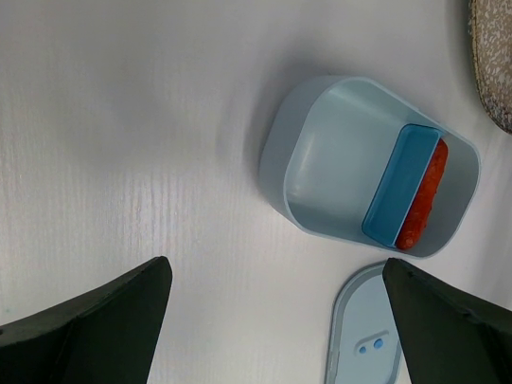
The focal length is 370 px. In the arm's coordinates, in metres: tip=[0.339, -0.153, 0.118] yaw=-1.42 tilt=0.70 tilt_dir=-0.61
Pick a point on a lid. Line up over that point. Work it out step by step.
Lid: at (363, 357)
Going straight down, the gripper lands at: (197, 194)
Error right in the image ~ 0.160 m
Error up in the image ~ -0.201 m
Image right, in the arm's axes = (cos(yaw), sin(yaw)) = (cos(-1.42), sin(-1.42)) = (0.150, -0.989)
Image up, in the arm's axes = (-sin(yaw), cos(yaw)) = (0.989, 0.150)
Move = error right * image right + error up * image up = 0.160 * (0.150, -0.989) + (-0.201) * (0.989, 0.150) = (-0.175, -0.188) m
Goal = tip + move = (0.339, -0.153) + (-0.175, -0.188) = (0.164, -0.341) m
Distance to move = sqrt((-0.175)**2 + (-0.188)**2) = 0.257 m
Lined up before moving (within 0.02 m)? 0.257 >= 0.02, so no
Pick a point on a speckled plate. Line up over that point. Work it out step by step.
Speckled plate: at (498, 9)
Going straight down, the gripper lands at: (197, 194)
Error right in the image ~ 0.258 m
Error up in the image ~ 0.124 m
Image right, in the arm's axes = (cos(yaw), sin(yaw)) = (cos(-1.42), sin(-1.42)) = (0.150, -0.989)
Image up, in the arm's axes = (-sin(yaw), cos(yaw)) = (0.989, 0.150)
Move = error right * image right + error up * image up = 0.258 * (0.150, -0.989) + 0.124 * (0.989, 0.150) = (0.161, -0.237) m
Goal = tip + move = (0.339, -0.153) + (0.161, -0.237) = (0.500, -0.390) m
Distance to move = sqrt(0.161**2 + (-0.237)**2) = 0.287 m
Lined up before moving (within 0.02 m)? 0.287 >= 0.02, so no
